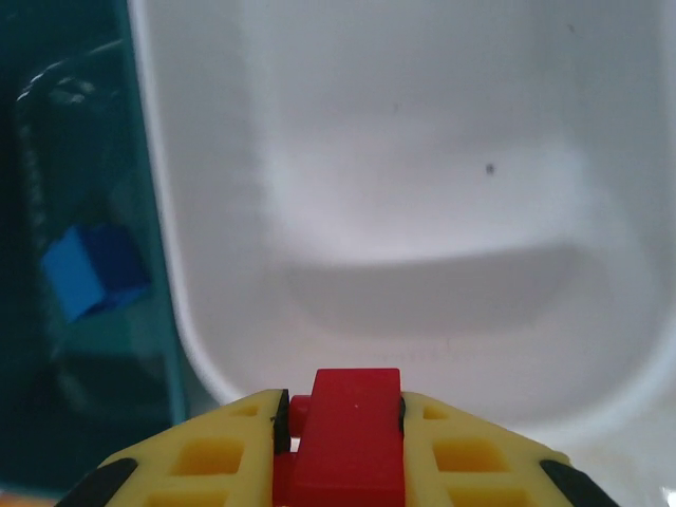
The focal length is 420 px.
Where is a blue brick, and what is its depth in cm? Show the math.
Pixel: (92, 266)
Edge pixels: (76, 226), (110, 309)
Size in pixels = sqrt((110 - 76)^2 + (309 - 226)^2) = 90 px
Physical size: about 4.7 cm
Depth = focal length * physical size / size in pixels = 420 * 4.7 / 90 = 21.9 cm
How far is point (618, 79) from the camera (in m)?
0.15
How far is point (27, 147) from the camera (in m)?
0.26
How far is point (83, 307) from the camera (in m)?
0.21
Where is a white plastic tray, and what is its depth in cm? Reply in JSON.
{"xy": [426, 187], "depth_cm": 18.5}
